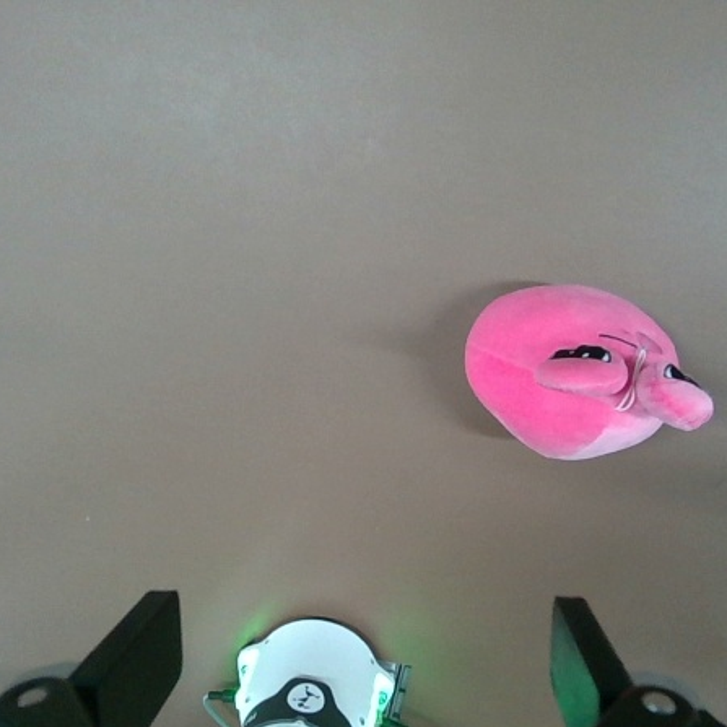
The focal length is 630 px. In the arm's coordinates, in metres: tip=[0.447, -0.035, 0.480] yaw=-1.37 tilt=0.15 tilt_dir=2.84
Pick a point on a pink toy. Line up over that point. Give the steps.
Pink toy: at (576, 373)
Where the gripper would land: (430, 355)
Gap right in the image: about 0.105 m
Gap up in the image: about 0.015 m (as if seen from straight overhead; perspective puts the point's pixel below the landing spot)
Image right, in the arm's axes = (cos(yaw), sin(yaw)) = (cos(-1.37), sin(-1.37)) = (0.199, -0.980)
Image up, in the arm's axes = (-sin(yaw), cos(yaw)) = (0.980, 0.199)
Move = gap right * image right + gap up * image up = 0.105 * (0.199, -0.980) + 0.015 * (0.980, 0.199) = (0.036, -0.100) m
Goal = tip + move = (0.447, -0.035) + (0.036, -0.100) = (0.483, -0.135) m
Length of the move = sqrt(0.036^2 + (-0.100)^2) = 0.106 m
Lined up before moving (within 0.02 m)? 0.106 >= 0.02, so no
